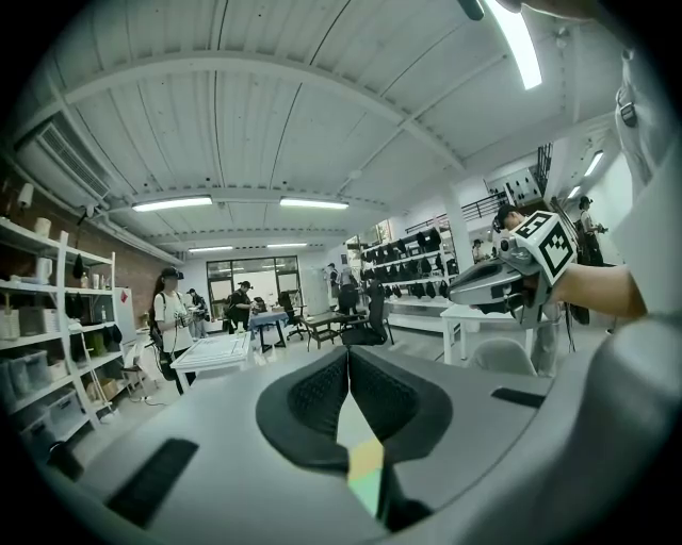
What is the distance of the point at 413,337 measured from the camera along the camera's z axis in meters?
2.611

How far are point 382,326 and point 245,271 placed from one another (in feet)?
15.610

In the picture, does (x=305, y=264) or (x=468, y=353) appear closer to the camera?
(x=468, y=353)

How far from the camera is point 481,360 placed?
619mm

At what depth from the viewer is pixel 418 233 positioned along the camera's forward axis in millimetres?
2525

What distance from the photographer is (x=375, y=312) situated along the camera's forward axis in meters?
2.085

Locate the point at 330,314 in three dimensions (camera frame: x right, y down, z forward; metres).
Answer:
(-0.204, 0.761, 2.765)

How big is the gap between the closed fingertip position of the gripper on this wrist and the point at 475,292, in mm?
186

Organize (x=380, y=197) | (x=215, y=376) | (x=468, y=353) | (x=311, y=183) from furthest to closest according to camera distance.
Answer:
(x=380, y=197) > (x=311, y=183) > (x=468, y=353) > (x=215, y=376)

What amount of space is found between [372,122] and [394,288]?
272.8 centimetres

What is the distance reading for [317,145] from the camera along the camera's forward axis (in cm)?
168.5

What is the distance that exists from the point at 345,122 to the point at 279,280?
4.821m

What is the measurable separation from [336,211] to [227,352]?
350.6cm

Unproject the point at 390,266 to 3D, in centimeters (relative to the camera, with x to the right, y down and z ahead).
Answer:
(98.4, -9.7, 322.1)

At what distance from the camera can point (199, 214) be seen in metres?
2.465

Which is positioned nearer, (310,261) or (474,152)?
(474,152)

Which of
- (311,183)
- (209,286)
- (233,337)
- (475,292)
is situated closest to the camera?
(475,292)

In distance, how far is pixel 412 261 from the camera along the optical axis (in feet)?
9.082

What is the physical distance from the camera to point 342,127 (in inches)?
57.50

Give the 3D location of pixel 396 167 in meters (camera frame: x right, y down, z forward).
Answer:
(0.904, -1.729, 2.333)

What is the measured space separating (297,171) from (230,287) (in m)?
4.486

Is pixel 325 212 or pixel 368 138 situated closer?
pixel 368 138

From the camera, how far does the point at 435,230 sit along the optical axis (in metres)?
2.243

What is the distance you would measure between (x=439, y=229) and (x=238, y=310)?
405.7 cm

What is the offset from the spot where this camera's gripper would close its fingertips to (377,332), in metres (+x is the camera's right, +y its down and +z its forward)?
(0.458, 0.759, 1.915)

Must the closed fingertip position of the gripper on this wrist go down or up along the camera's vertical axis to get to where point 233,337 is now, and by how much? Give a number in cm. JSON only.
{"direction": "down", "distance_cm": 63.4}

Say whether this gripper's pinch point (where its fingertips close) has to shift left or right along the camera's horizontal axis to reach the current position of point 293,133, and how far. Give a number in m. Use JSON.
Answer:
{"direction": "left", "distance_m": 0.555}
